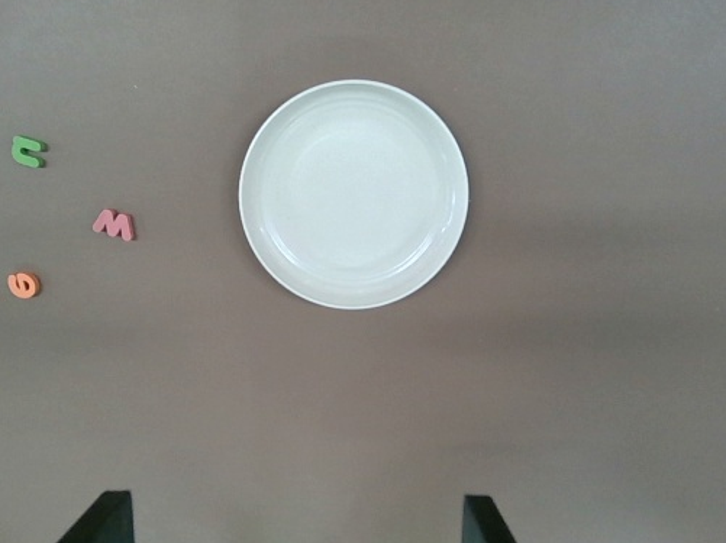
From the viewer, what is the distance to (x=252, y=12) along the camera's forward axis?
1.531 ft

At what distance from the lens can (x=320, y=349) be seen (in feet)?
1.827

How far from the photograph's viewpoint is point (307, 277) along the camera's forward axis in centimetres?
52.4

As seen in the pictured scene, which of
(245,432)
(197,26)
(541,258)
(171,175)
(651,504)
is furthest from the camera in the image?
(651,504)

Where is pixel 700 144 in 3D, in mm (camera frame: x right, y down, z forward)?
(297, -112, 509)

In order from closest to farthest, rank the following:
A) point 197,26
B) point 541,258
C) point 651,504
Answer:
1. point 197,26
2. point 541,258
3. point 651,504

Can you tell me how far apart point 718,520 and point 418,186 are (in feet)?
1.702

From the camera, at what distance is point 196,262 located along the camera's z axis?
0.527 metres

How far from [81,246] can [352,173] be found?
0.867 feet

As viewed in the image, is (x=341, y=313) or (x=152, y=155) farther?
(x=341, y=313)

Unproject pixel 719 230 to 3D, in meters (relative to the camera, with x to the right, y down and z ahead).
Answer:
(0.330, -0.037, 0.533)

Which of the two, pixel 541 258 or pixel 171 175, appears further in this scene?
pixel 541 258

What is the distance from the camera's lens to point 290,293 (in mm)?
538

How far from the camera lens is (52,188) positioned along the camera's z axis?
19.78 inches

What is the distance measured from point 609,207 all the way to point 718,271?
5.07 inches

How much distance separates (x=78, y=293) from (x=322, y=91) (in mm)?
302

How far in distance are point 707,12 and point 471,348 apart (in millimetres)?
346

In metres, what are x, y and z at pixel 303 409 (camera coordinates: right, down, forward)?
(-0.062, 0.144, 0.576)

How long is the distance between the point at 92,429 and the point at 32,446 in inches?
2.86

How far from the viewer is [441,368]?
1.858ft

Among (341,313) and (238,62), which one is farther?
(341,313)

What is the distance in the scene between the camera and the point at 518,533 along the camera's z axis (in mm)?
631

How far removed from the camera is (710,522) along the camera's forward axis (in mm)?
632
